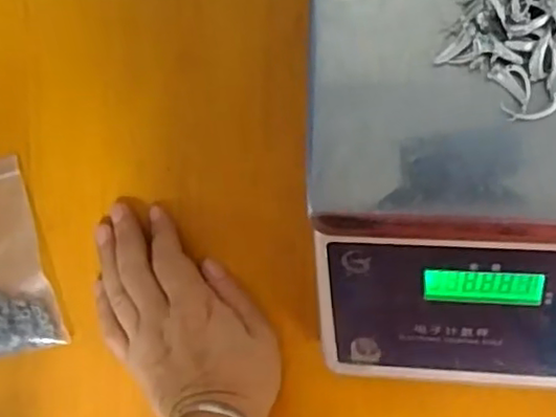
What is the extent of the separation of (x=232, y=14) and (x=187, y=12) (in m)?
0.028

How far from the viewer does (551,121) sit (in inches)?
10.25

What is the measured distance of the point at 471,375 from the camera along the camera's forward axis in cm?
34.8

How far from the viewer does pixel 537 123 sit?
0.855 ft

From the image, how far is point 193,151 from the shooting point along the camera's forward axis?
0.411 metres

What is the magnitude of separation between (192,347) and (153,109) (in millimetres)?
147

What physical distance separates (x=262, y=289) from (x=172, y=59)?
0.493 ft

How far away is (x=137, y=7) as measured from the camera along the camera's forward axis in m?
0.410

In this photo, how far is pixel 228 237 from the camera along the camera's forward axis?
16.08 inches

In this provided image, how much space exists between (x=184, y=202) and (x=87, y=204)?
0.060 metres

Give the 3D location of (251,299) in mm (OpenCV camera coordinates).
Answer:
(-15, 55, 403)

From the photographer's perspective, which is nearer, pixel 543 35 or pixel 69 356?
pixel 543 35

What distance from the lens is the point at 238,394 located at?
0.371m

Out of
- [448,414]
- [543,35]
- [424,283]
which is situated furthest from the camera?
[448,414]

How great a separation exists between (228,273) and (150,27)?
0.514 feet

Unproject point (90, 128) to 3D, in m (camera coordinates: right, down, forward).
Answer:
(-0.115, -0.049, 0.421)

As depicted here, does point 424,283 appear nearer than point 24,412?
Yes

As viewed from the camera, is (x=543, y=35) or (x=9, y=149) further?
(x=9, y=149)

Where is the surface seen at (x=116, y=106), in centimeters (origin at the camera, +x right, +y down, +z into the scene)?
(-9.8, -6.3, 41.9)

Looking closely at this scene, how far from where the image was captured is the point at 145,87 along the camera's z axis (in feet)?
1.362

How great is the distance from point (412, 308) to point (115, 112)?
0.721 feet

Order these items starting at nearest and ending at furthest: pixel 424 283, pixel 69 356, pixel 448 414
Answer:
pixel 424 283
pixel 448 414
pixel 69 356

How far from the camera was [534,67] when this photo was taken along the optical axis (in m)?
0.252
